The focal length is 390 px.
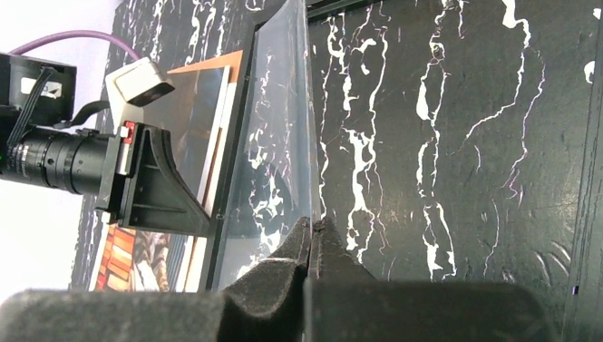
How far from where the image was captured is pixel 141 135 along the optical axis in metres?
0.381

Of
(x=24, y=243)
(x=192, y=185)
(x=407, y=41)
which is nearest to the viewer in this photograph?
(x=407, y=41)

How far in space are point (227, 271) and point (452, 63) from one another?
279 millimetres

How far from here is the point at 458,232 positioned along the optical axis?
0.728ft

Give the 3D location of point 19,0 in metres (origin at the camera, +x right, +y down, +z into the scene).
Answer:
(-0.523, -0.317, 0.780)

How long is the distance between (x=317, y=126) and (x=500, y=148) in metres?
0.155

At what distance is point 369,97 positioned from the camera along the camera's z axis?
293 millimetres

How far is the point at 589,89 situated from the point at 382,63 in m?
0.141

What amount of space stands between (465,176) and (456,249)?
0.043m

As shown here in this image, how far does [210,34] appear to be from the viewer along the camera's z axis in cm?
51.4

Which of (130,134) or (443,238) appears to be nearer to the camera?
(443,238)

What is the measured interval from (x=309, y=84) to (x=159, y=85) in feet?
0.506

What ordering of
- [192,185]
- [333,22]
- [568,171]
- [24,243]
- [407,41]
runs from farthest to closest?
[24,243], [192,185], [333,22], [407,41], [568,171]

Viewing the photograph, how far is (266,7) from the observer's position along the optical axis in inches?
16.82

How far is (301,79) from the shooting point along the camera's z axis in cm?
35.2

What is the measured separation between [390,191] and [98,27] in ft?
2.746

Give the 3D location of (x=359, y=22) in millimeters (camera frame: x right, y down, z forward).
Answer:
(47, -120, 316)

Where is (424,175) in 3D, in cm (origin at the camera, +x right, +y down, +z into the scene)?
(7.9, 0.3, 24.6)

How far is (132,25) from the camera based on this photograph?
77.1 centimetres

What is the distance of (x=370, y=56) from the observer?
301 mm

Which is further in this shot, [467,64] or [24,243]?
[24,243]

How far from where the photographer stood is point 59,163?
1.254 feet

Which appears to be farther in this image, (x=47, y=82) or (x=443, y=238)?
(x=47, y=82)
